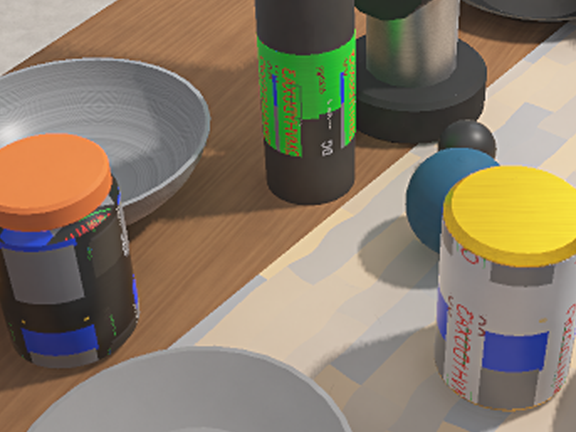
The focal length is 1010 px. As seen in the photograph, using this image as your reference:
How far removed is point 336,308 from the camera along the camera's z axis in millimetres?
591

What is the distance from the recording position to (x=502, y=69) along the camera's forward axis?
77.8cm

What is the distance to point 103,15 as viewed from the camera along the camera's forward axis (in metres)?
0.865

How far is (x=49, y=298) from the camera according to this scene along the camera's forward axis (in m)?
0.529

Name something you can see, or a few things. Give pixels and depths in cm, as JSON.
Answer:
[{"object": "bowl", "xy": [84, 103], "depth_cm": 72.5}]

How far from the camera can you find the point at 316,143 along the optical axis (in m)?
0.630

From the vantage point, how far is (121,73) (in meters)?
0.719

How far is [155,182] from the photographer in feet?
2.231
